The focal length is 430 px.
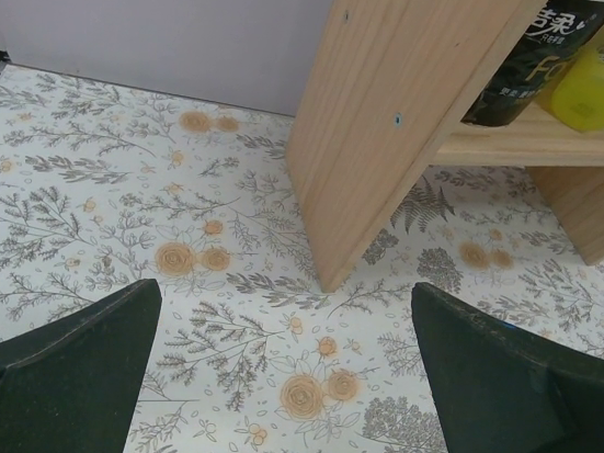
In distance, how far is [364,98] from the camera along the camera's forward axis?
352mm

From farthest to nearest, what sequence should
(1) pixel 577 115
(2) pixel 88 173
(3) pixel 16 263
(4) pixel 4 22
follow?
(4) pixel 4 22, (2) pixel 88 173, (3) pixel 16 263, (1) pixel 577 115

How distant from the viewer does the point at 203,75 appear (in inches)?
22.03

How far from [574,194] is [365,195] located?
0.402 m

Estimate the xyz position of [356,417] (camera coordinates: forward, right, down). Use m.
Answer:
(0.387, 0.050, 0.174)

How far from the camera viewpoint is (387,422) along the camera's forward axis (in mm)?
391

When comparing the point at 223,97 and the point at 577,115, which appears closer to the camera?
the point at 577,115

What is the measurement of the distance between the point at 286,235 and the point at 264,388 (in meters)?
0.171

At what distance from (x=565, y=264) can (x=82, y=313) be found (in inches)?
24.28

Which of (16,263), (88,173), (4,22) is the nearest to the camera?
(16,263)

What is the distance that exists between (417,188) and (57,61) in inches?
19.50

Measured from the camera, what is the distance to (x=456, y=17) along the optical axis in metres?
0.248

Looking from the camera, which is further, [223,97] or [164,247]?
[223,97]

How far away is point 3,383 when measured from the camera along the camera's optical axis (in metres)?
0.068

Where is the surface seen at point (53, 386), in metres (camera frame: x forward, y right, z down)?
(0.082, -0.050, 0.032)

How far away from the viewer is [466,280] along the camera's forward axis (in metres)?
0.513

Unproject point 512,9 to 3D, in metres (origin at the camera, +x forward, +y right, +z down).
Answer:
(0.211, 0.101, -0.104)

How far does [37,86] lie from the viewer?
1.685 feet

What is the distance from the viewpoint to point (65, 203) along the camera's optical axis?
17.06 inches

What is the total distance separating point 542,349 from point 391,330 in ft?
1.225

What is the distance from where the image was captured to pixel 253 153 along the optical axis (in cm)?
54.2

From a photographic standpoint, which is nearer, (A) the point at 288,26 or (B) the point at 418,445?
(B) the point at 418,445

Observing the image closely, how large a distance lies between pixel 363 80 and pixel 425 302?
25.9cm
